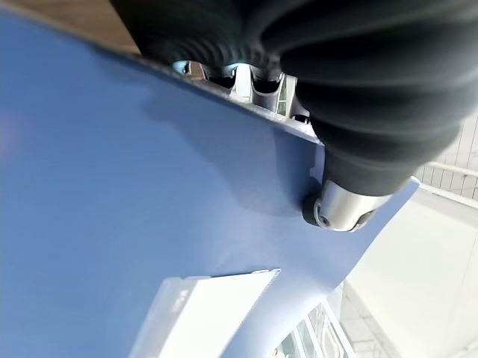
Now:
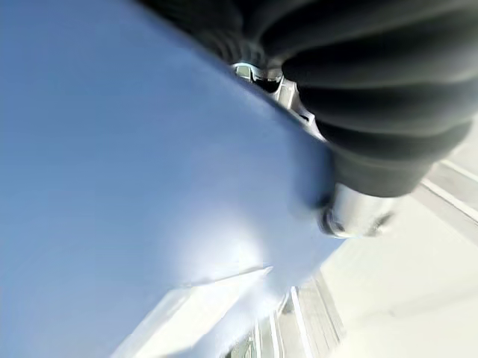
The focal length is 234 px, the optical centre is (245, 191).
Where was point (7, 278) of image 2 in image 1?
out of view
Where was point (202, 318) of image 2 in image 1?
out of view
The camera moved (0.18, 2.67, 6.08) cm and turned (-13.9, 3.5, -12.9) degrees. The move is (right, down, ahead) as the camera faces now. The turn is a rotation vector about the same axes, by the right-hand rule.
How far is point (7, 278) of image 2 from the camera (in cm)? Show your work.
In image 1: out of view, so can't triangulate
Estimated depth ≈ 7.1 cm
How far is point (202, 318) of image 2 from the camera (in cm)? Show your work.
In image 1: out of view, so can't triangulate
Estimated depth ≈ 14.0 cm
